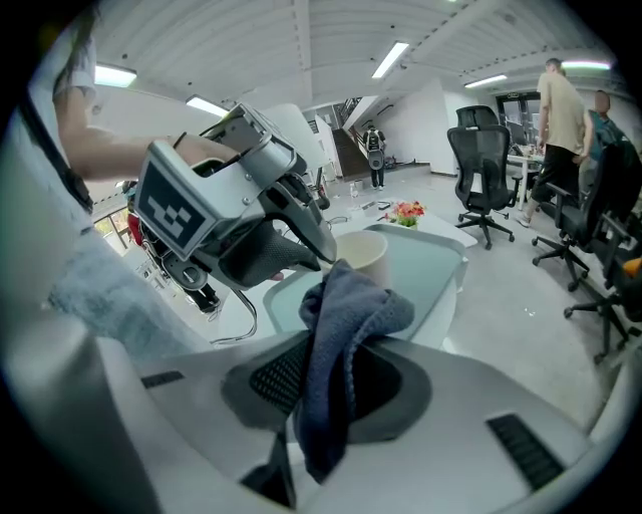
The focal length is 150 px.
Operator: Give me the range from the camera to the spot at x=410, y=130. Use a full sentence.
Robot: The range from the camera to the spot at x=410, y=130 is 135.4 inches.
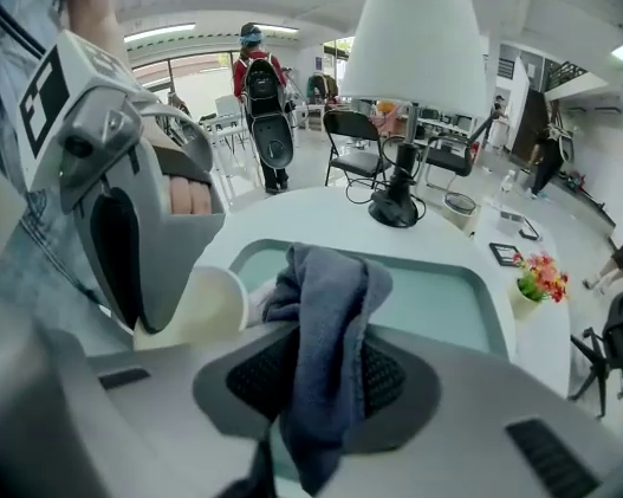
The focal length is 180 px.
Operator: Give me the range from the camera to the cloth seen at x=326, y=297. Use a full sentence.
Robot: The range from the camera to the cloth seen at x=326, y=297 is 3.7 inches.
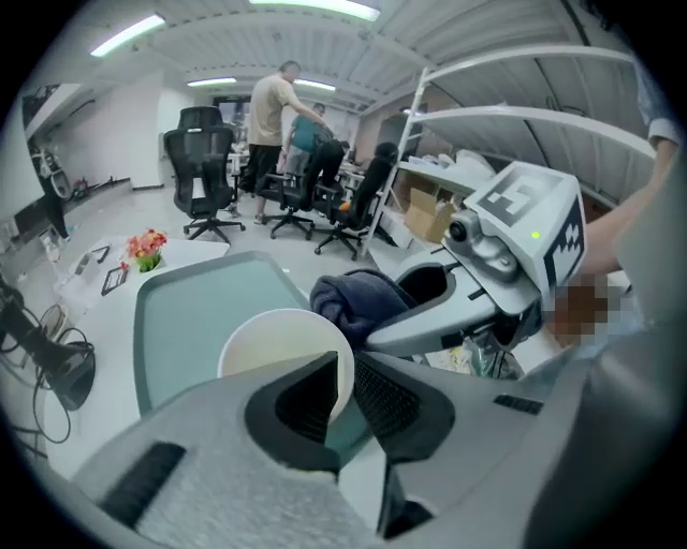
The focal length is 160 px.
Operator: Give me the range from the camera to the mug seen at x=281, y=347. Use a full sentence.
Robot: The range from the camera to the mug seen at x=281, y=347 is 4.8 inches.
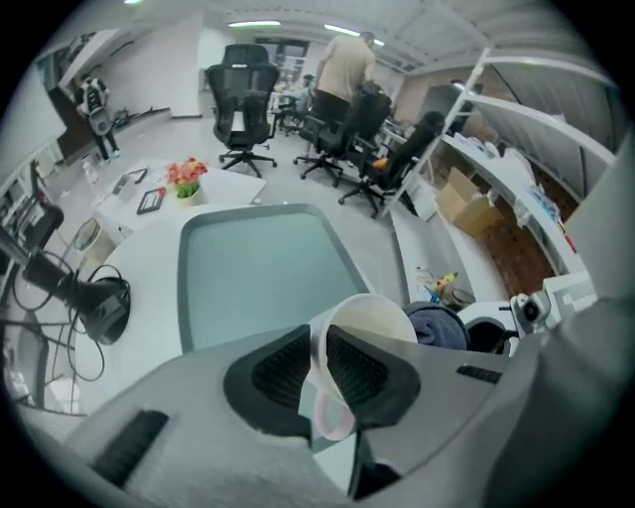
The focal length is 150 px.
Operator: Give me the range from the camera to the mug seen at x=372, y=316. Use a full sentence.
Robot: The range from the camera to the mug seen at x=372, y=316 is 4.9 inches.
